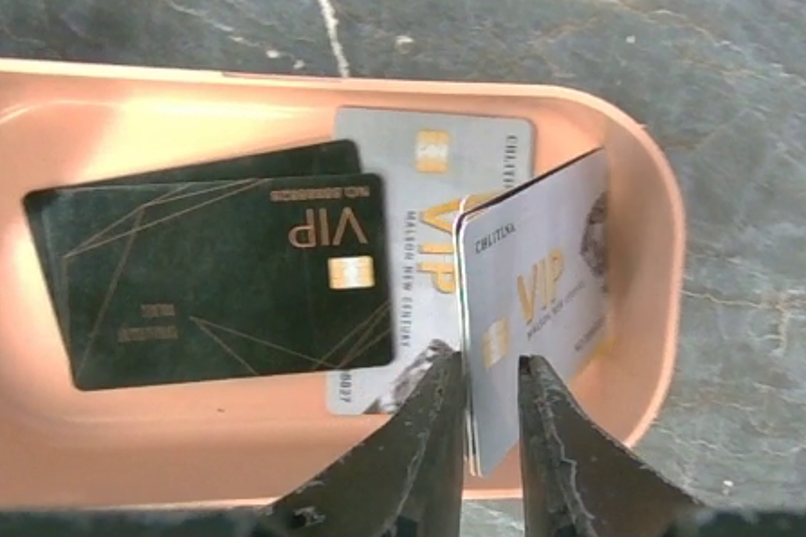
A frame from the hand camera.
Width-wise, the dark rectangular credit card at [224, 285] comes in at 5 cm.
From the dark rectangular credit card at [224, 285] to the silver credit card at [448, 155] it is 7 cm.
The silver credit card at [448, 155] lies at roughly 21 cm from the camera.
